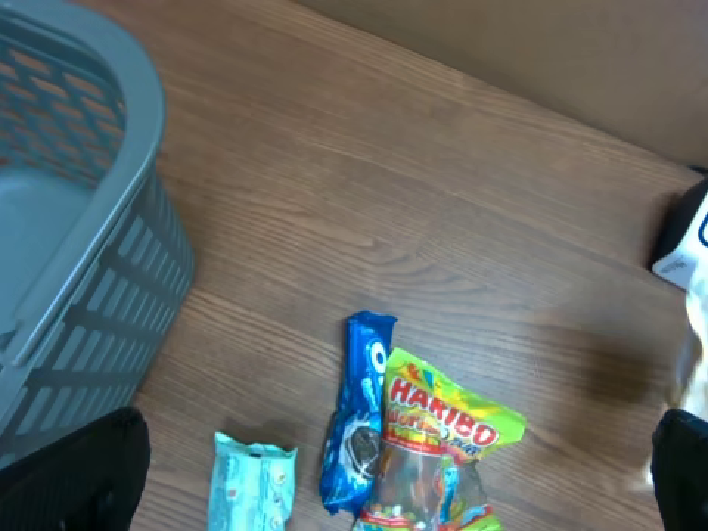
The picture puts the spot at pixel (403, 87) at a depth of 23 inches.
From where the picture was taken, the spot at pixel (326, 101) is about 23 inches away.
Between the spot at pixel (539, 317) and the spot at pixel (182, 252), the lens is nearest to the spot at pixel (182, 252).
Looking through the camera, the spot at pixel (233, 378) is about 19 inches away.
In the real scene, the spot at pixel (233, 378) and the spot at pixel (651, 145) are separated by 22 inches, point to point.
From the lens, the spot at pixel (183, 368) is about 19 inches away.
